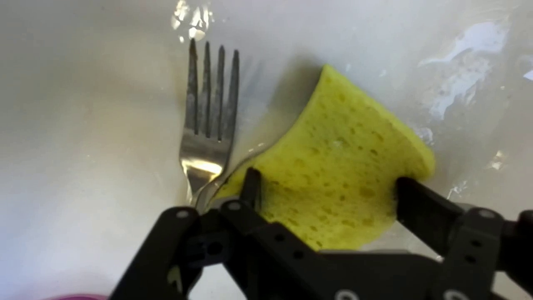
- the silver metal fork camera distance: 161 mm
